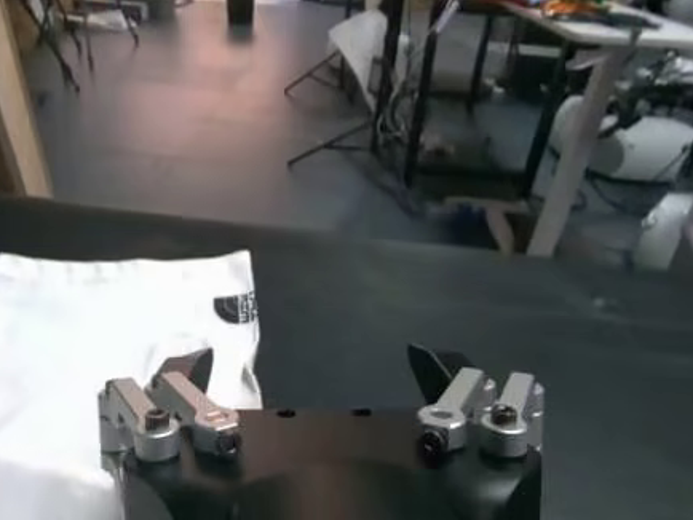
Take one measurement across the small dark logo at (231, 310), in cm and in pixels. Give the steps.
Actual size ≈ 2.5 cm
Edge pixels: (216, 313), (256, 306)
Size in the image = sqrt((256 - 216)^2 + (313 - 306)^2) = 41 px
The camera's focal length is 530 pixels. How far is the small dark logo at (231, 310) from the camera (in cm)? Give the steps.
Distance from the camera = focal length * actual size / size in the image = 530 * 2.5 / 41 = 32.3 cm
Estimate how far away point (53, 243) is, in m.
0.384
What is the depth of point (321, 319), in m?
0.330
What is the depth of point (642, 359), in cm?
31.4
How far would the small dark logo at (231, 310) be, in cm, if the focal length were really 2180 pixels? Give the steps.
Distance from the camera = focal length * actual size / size in the image = 2180 * 2.5 / 41 = 132.9 cm
